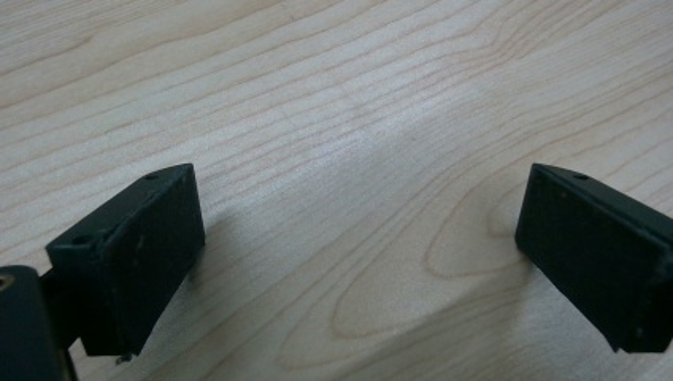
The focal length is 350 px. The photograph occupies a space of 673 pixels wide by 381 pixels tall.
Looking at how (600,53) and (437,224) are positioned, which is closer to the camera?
(437,224)

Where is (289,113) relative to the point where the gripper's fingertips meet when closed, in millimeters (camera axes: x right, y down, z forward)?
(-26, -28, 4)

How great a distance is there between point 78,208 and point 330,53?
9.6cm

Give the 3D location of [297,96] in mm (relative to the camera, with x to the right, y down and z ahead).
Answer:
(-13, -32, 118)

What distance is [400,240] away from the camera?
9.9cm

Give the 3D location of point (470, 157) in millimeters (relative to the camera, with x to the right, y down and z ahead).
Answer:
(43, -10, 110)

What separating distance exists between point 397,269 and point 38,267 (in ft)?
0.329

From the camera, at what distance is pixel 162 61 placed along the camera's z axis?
0.403ft

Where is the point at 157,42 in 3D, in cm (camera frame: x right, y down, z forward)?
(-6.6, -5.5, 12.6)

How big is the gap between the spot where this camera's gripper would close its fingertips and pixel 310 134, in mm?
27

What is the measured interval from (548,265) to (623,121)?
71 millimetres

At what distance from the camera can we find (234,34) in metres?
0.128

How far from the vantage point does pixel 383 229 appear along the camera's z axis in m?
0.101

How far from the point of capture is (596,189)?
0.230ft

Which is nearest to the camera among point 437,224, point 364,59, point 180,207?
point 180,207

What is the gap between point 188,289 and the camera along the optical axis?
94 millimetres

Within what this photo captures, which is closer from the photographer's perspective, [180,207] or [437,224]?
[180,207]

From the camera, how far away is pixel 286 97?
117 mm

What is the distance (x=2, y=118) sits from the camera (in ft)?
0.371

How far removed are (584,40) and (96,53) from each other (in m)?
0.180

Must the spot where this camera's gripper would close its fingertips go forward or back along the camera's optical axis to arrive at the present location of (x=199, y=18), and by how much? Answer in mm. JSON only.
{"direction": "forward", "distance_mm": 19}

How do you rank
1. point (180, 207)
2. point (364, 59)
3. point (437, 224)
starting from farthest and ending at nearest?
point (364, 59), point (437, 224), point (180, 207)

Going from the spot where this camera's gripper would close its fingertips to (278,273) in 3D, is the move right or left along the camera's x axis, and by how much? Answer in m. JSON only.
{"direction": "left", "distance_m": 0.026}

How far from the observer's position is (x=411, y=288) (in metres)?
0.094

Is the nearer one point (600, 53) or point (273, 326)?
point (273, 326)

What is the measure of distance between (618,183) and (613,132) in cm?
1.8

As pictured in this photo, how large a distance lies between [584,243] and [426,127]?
0.058m
